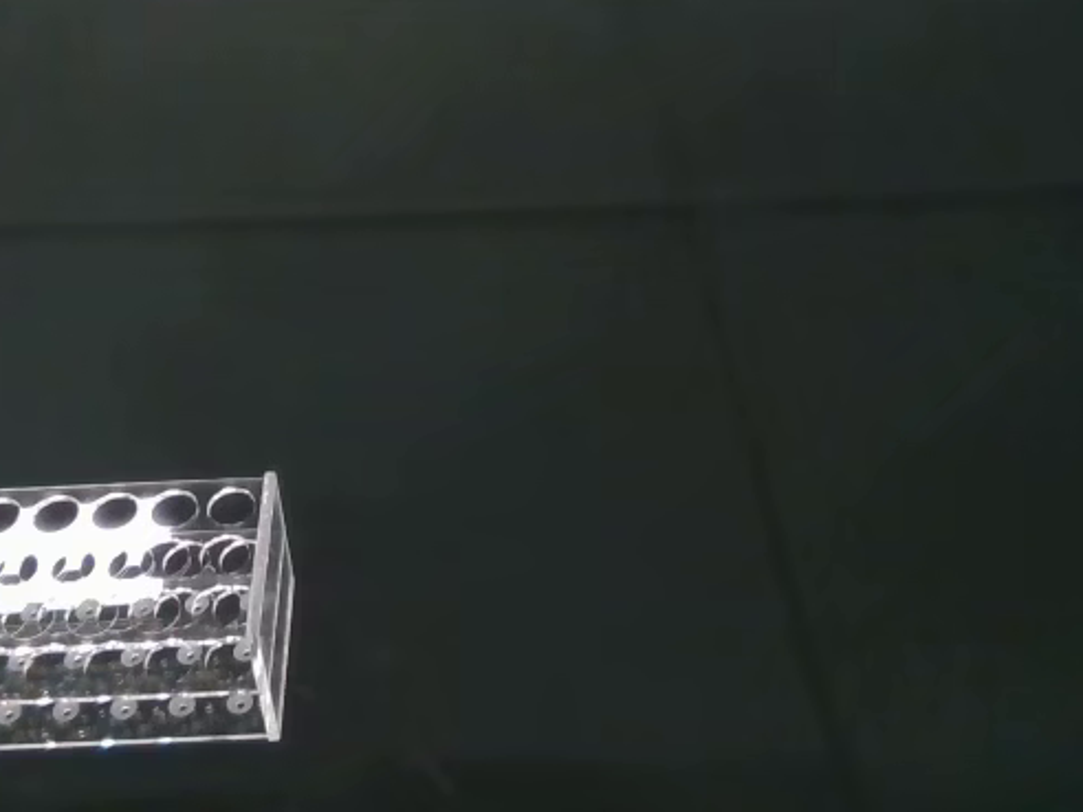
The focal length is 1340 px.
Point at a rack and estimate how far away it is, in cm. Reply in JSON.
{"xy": [40, 615], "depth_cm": 55.5}
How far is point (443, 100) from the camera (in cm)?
90.2
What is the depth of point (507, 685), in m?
0.569
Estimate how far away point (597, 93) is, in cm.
90.4
